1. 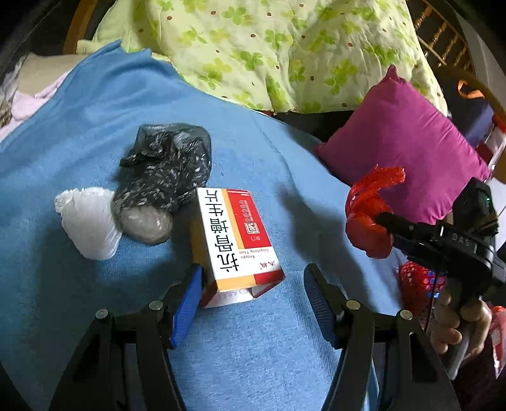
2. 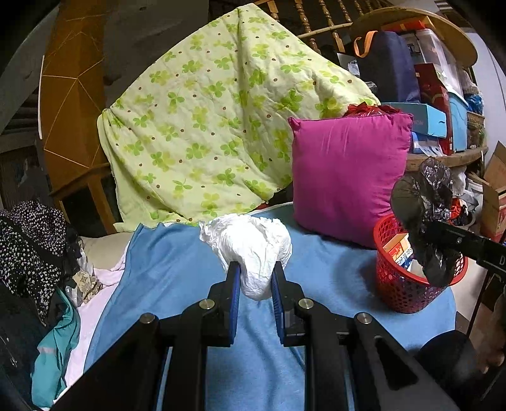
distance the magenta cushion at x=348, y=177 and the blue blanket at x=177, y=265 58.8 cm.
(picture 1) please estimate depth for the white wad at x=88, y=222 10.0 cm.
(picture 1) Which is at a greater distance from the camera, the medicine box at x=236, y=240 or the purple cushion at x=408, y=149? The purple cushion.
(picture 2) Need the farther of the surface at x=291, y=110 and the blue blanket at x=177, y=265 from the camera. The surface at x=291, y=110.
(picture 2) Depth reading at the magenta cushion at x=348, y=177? 44.0 cm.
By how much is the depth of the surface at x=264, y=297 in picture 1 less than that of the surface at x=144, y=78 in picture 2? 66.2 cm.
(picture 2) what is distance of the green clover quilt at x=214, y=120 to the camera 98.3 cm.
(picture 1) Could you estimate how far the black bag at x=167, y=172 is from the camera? 14.9 cm.
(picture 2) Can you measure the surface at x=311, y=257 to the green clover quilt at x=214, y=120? 88.9 cm.
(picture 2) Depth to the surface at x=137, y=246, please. 66.1 cm.
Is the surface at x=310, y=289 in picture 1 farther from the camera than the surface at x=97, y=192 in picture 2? No.
